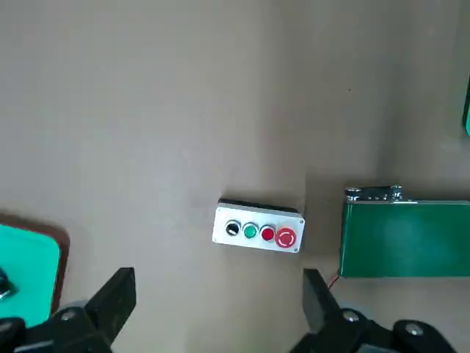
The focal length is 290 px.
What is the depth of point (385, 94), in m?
0.564
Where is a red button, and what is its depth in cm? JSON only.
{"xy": [286, 237], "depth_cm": 52.3}
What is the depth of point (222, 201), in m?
0.591
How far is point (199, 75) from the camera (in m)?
0.552
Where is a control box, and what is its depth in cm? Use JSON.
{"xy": [248, 224], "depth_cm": 53.3}
